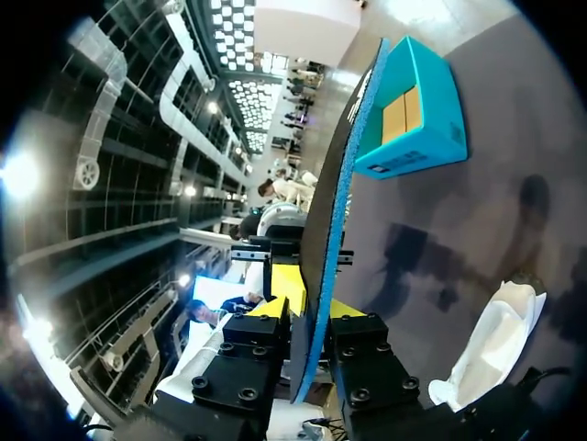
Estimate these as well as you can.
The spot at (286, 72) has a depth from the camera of 533 cm.
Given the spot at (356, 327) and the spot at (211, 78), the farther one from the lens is the spot at (211, 78).
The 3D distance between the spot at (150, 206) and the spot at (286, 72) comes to 635 cm.
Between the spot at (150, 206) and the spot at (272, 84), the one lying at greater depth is the spot at (272, 84).
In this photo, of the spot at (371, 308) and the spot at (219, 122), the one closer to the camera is the spot at (371, 308).
